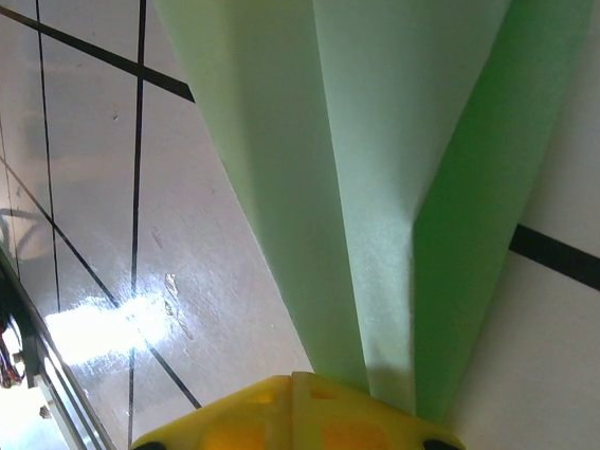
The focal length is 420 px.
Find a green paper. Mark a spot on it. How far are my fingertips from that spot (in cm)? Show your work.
Where the fingertips would meet: at (290, 397), depth ≈ 9.3 cm
Green paper: at (477, 196), depth ≈ 6.1 cm
Forward = object depth - fingertip depth = 6.1 - 9.3 = -3.2 cm
Right of the fingertips ≈ 2.7 cm
Down from the fingertips ≈ -4.1 cm
Total distance = √(forward² + right² + down²) = √((-3.2)² + 2.7² + (-4.1)²) = 5.9 cm
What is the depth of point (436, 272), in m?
0.068
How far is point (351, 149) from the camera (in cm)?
7.3
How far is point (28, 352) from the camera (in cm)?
33.6
